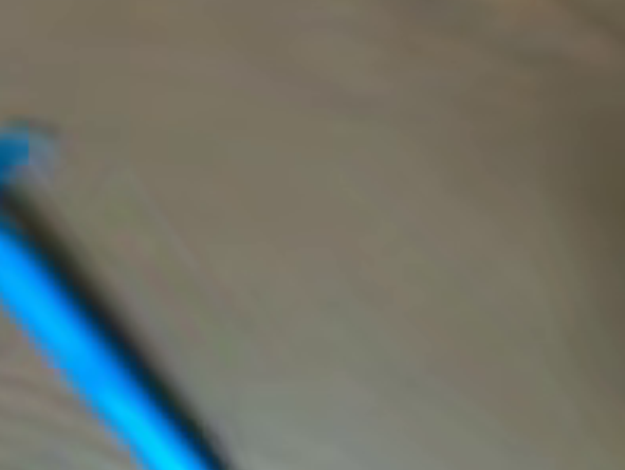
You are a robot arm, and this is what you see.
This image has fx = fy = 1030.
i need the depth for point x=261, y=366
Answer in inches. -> 11.1 inches
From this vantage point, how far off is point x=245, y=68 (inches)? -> 11.8 inches
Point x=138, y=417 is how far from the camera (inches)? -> 11.0 inches
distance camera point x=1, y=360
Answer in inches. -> 11.6 inches
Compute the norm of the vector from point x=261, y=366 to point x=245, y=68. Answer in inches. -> 3.2 inches
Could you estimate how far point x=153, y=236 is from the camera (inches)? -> 11.6 inches
